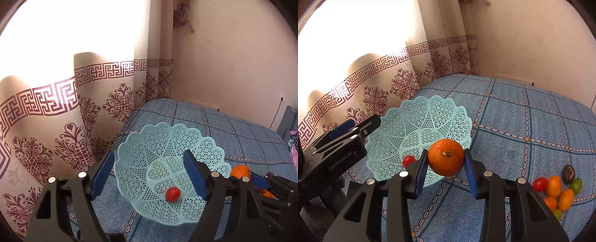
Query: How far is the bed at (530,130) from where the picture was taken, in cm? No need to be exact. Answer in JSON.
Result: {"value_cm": 22}
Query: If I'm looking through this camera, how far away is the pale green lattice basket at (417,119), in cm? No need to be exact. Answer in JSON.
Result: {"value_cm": 29}
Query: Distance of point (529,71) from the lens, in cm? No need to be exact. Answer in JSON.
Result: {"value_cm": 79}
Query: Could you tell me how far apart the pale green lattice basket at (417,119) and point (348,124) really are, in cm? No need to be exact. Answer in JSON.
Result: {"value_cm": 17}
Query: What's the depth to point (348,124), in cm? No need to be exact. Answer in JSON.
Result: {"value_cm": 15}
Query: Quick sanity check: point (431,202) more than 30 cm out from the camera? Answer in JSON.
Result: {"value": false}
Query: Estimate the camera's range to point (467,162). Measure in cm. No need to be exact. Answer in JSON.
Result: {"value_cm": 10}
